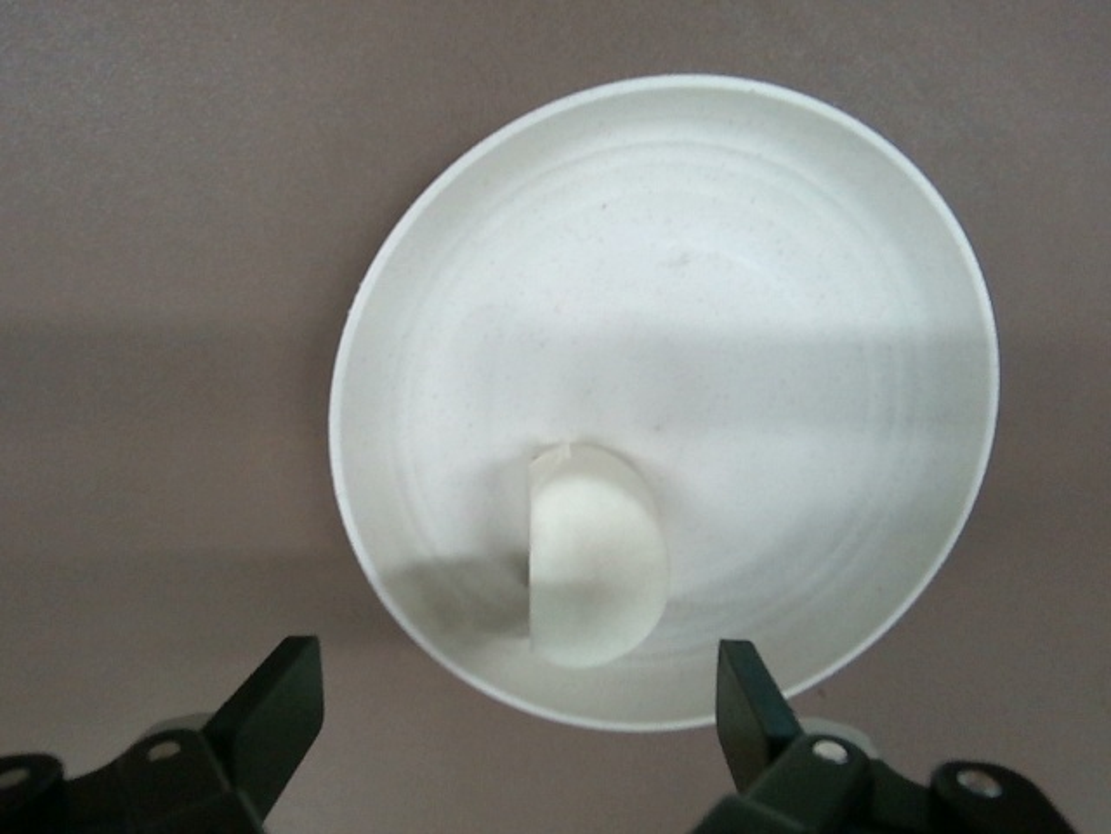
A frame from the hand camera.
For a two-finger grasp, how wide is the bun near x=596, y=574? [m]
0.041m.

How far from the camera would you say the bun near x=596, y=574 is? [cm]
19.2cm.

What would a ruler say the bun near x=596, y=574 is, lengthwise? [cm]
6.7cm.

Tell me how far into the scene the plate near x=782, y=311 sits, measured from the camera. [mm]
208mm.

